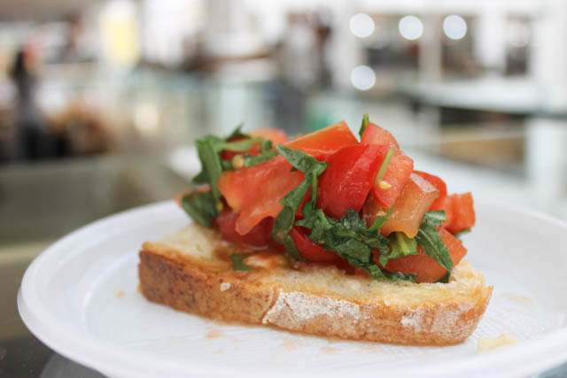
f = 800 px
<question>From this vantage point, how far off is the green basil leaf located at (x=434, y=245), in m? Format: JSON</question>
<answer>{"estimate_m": 0.270}</answer>
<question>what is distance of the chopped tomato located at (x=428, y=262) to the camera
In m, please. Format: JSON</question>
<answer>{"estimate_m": 0.276}</answer>
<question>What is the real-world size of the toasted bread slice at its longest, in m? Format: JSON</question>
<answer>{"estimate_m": 0.120}</answer>
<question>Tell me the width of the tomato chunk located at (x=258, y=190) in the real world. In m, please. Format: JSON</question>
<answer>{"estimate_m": 0.021}</answer>
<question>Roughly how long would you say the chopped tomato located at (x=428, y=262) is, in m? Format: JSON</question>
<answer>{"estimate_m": 0.027}</answer>
